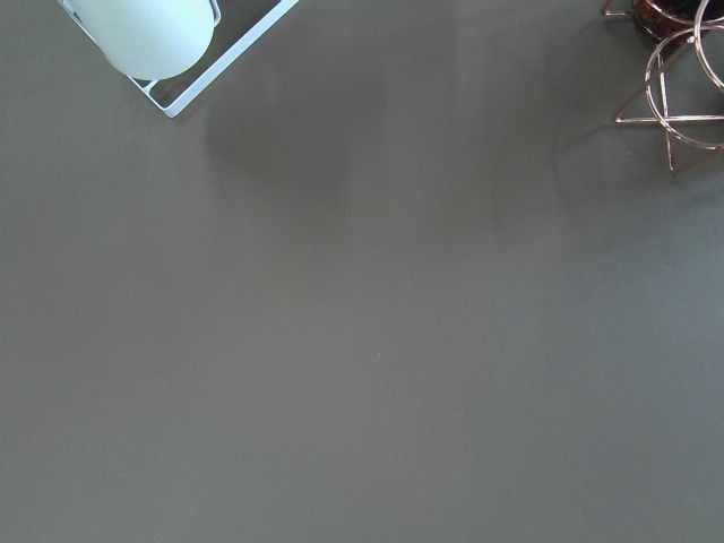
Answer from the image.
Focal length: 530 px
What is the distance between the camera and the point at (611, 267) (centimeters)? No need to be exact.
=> 39cm.
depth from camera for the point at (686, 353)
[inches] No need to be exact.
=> 15in.
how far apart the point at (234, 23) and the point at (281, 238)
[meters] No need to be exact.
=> About 0.18m, straight-line.
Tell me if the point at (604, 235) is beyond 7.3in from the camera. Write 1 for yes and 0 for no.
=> 1
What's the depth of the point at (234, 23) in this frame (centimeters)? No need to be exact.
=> Looks like 42cm.
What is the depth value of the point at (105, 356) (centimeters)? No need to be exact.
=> That's 40cm.
